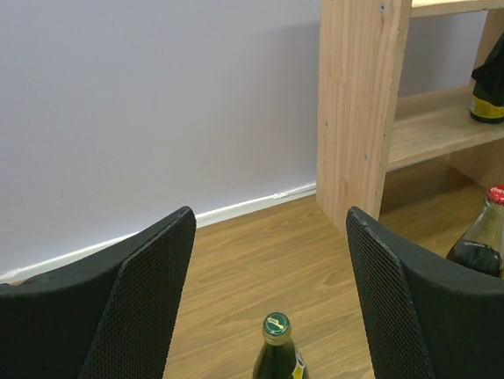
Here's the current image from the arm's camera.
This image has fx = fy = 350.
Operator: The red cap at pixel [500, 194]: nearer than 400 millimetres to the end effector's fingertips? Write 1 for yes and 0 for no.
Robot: 1
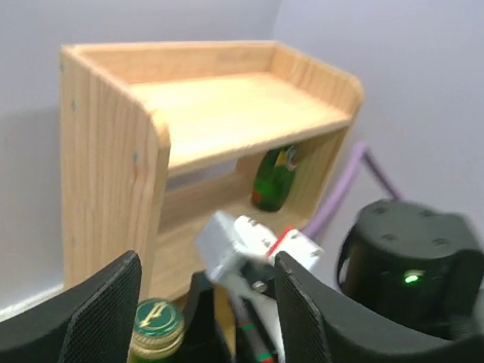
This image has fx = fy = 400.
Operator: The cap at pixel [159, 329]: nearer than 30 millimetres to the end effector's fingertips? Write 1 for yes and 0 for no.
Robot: 0
